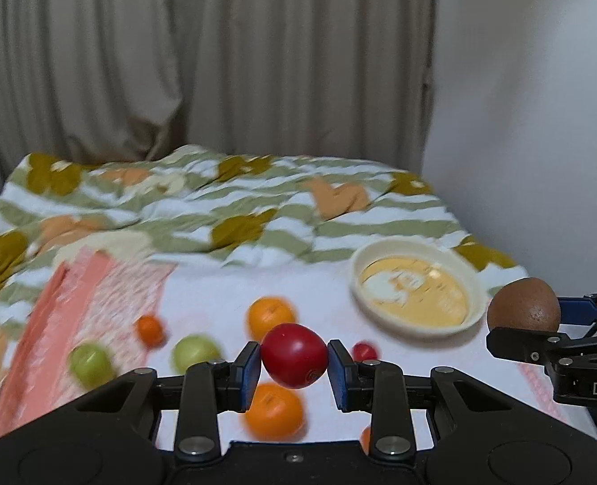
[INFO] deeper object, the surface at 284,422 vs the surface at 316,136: the surface at 316,136
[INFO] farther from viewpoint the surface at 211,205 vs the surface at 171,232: the surface at 211,205
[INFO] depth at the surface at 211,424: 67 mm
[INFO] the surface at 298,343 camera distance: 141 mm
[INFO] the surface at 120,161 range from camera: 1320 mm
